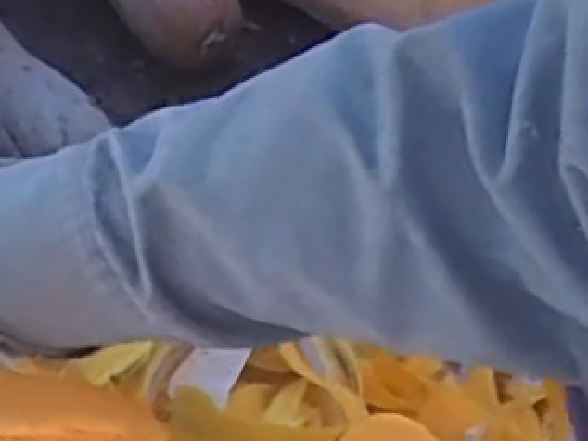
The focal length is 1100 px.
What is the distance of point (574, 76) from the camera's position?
0.34 meters

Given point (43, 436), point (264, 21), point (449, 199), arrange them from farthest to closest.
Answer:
point (264, 21)
point (43, 436)
point (449, 199)

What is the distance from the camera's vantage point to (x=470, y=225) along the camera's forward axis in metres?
0.38

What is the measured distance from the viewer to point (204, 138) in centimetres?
40.4

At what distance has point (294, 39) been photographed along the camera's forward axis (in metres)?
1.19

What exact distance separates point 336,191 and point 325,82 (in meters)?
0.04

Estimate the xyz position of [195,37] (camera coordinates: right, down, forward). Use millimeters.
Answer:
(-102, -189, 1132)

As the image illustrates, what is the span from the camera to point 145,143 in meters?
0.41

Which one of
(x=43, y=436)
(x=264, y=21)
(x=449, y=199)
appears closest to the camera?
(x=449, y=199)

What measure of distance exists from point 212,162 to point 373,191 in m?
0.06

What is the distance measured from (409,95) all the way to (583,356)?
118mm

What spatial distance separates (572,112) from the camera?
33.9 centimetres

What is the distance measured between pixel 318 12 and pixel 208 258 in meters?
0.78

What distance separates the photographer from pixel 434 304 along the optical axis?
1.322ft

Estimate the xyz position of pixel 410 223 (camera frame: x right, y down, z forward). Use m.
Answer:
(0.041, 0.001, 0.384)

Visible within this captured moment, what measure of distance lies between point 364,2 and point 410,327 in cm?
73.1

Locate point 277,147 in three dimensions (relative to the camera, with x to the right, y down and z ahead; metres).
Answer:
(-0.006, -0.026, 0.392)

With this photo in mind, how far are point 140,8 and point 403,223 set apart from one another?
790mm

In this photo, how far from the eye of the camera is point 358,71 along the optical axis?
0.39 metres

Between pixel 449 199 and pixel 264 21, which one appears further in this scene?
pixel 264 21

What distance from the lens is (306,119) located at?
0.39m
